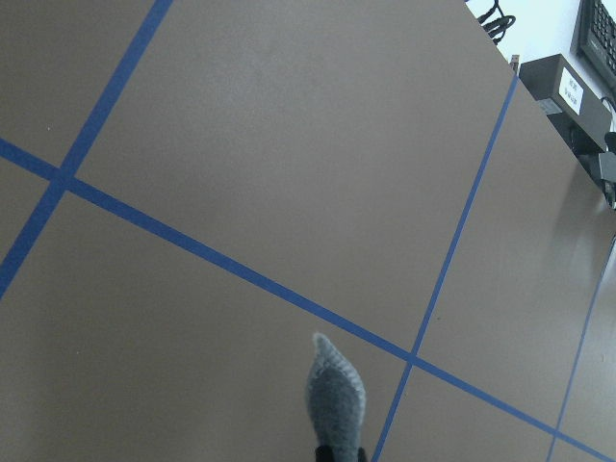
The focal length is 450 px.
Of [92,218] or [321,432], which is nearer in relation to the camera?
[321,432]

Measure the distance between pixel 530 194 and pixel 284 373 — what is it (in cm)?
44.7

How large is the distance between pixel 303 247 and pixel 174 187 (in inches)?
5.13

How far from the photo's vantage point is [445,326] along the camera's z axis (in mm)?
537

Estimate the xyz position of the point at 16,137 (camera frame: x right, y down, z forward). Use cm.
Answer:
(-18.2, -6.0, 27.8)

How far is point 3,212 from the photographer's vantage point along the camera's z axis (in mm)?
276

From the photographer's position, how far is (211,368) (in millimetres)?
363

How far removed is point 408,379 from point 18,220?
409mm

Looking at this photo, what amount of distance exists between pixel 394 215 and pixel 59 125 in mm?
319

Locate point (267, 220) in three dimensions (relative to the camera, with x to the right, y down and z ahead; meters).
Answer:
(-0.035, -0.010, 0.386)

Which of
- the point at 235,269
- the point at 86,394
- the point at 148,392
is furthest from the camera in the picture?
the point at 235,269

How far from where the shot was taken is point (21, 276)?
0.284 m

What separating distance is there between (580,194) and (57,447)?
77.4cm

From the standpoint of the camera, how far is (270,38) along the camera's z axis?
0.379 meters

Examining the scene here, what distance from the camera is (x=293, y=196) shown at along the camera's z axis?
0.401 metres

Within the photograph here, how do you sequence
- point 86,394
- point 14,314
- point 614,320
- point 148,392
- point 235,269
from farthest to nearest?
point 614,320 → point 235,269 → point 148,392 → point 86,394 → point 14,314

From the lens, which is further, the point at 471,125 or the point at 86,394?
the point at 471,125

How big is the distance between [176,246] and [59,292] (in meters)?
0.084

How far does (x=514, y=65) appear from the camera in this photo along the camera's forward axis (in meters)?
0.759

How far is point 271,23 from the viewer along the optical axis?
378mm

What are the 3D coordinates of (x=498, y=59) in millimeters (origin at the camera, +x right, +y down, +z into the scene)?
(243, -222, 570)

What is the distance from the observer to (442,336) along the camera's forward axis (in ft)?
1.752
